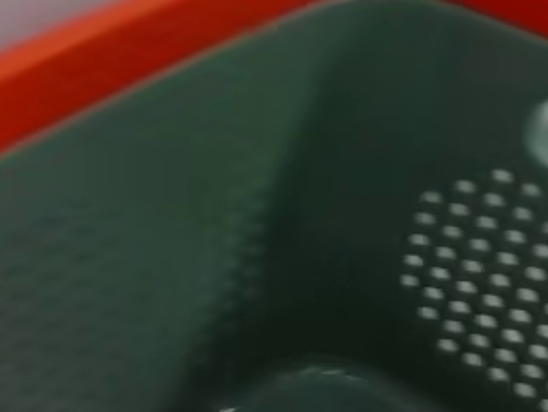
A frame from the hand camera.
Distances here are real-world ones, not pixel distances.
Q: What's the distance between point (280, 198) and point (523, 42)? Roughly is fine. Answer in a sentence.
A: The Euclidean distance from point (280, 198) to point (523, 42) measures 97 mm.
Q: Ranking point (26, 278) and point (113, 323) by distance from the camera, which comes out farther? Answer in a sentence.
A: When point (26, 278) and point (113, 323) are compared by camera distance, the farther is point (113, 323).
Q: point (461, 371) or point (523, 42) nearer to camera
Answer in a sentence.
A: Between point (461, 371) and point (523, 42), the one closer to the camera is point (523, 42).
